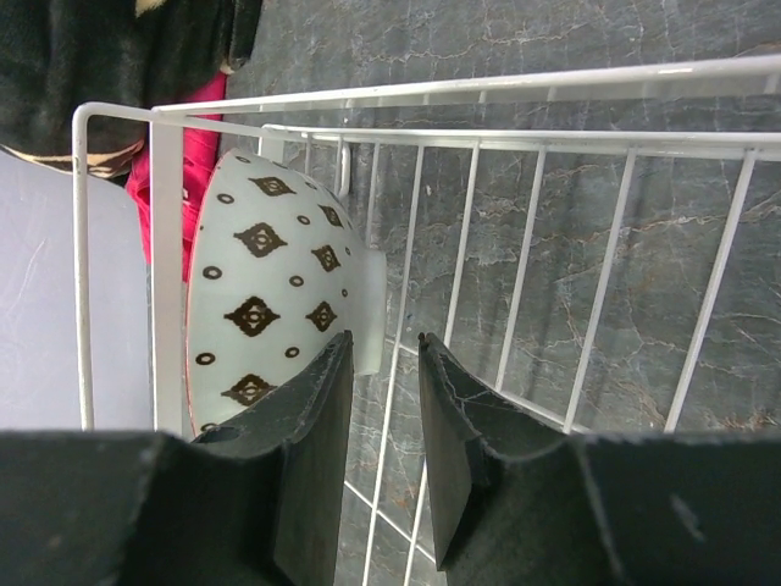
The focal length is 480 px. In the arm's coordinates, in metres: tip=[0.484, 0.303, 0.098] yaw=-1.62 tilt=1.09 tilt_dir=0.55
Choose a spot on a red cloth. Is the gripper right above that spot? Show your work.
Red cloth: pixel (201, 143)
Going straight down, the gripper lands at: (525, 324)
Offset right in the picture: about -0.300 m
Offset up in the picture: about 0.128 m
Picture right, in the arm's axes = (cos(yaw), sin(yaw)) = (cos(-1.62), sin(-1.62)) = (-0.049, -0.999)
Picture up, in the arm's axes = (-sin(yaw), cos(yaw)) = (0.999, -0.049)
Move = offset right * picture right + offset up * picture up = -0.300 * (-0.049, -0.999) + 0.128 * (0.999, -0.049) = (0.143, 0.293) m
New position = tip + move = (0.484, 0.303) + (0.143, 0.293) = (0.627, 0.596) m
Length of the move = sqrt(0.143^2 + 0.293^2) = 0.326 m
Lined up (within 0.02 m)? 0.326 >= 0.02, so no
